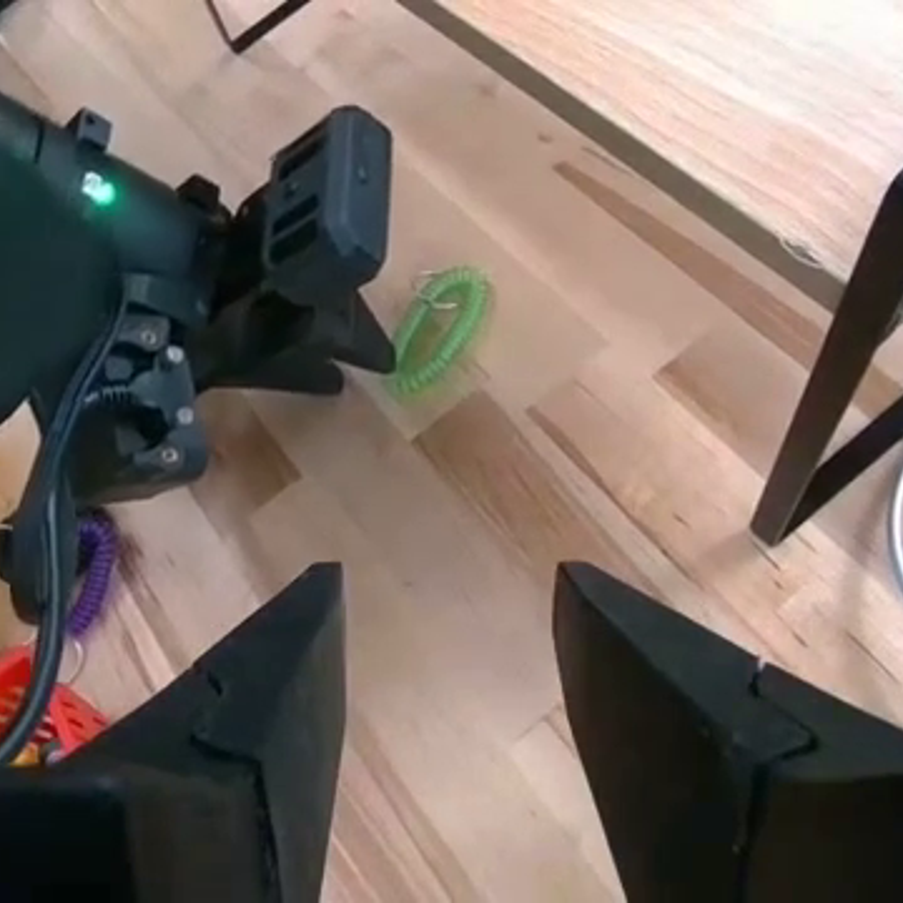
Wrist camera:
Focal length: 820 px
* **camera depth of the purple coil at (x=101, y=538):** 0.347 metres.
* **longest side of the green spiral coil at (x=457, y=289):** 0.067 metres.
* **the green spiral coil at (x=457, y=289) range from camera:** 0.365 metres.
